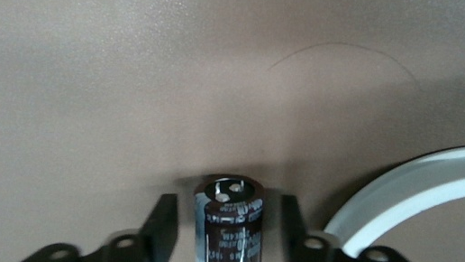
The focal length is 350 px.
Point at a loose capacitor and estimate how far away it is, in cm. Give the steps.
Position in the image: (230, 238)
Edges: (196, 240), (261, 240)
Apparent span = 261 − 196 = 65 px
True span ≈ 2.7 cm
Depth = focal length × true span / apparent span = 350 × 2.7 / 65 = 14.5 cm
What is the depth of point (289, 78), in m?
0.150
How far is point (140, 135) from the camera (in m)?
0.160
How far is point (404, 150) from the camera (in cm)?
15.4
